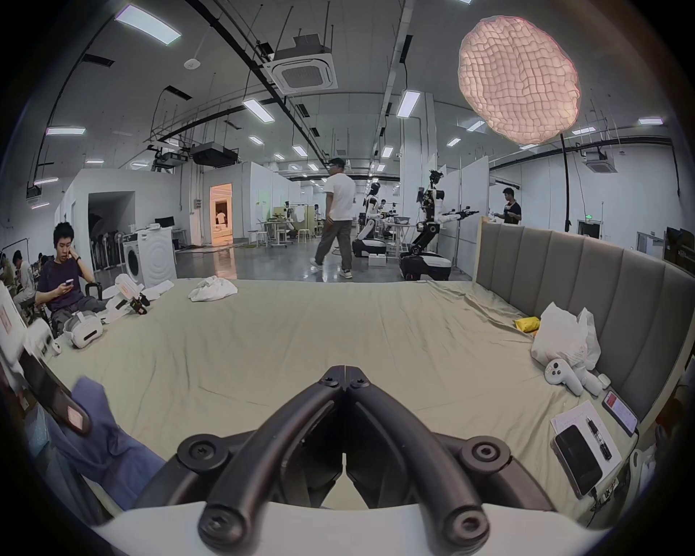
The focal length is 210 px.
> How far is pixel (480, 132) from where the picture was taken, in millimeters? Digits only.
4889
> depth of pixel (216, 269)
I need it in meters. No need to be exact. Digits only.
3.58
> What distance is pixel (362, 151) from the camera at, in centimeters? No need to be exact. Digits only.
676
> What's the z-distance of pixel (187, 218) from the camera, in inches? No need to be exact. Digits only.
217
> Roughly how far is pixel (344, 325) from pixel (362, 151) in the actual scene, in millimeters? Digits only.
7853
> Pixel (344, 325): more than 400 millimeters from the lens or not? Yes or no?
yes
